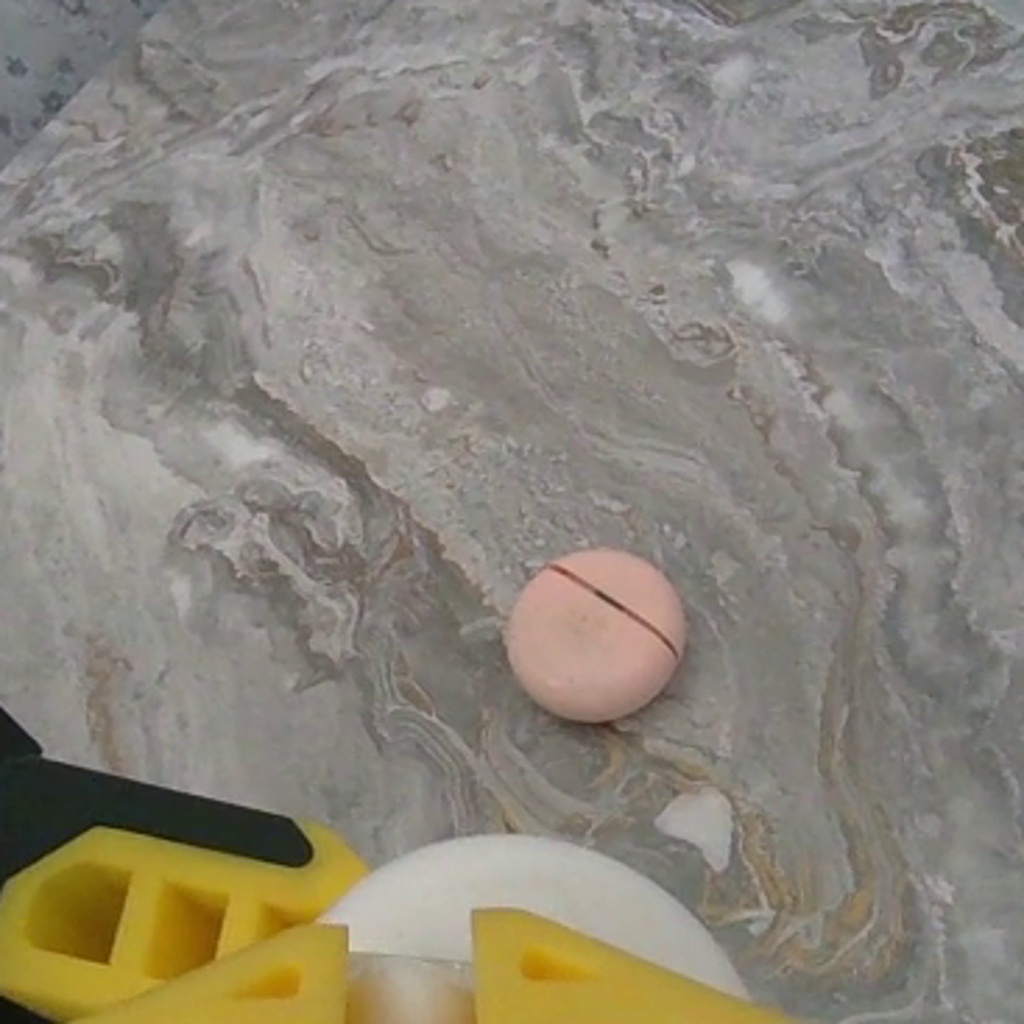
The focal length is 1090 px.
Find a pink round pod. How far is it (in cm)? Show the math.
Pixel: (595, 631)
Endpoints: (557, 711), (635, 557)
Size in pixels = √((635 - 557)² + (711 - 557)²) = 173 px
Physical size ≈ 4.9 cm
Distance from the camera = focal length × physical size / size in pixels = 1090 × 4.9 / 173 = 30.9 cm
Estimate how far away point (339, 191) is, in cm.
47.5
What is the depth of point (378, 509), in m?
0.378
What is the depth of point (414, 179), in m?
0.458
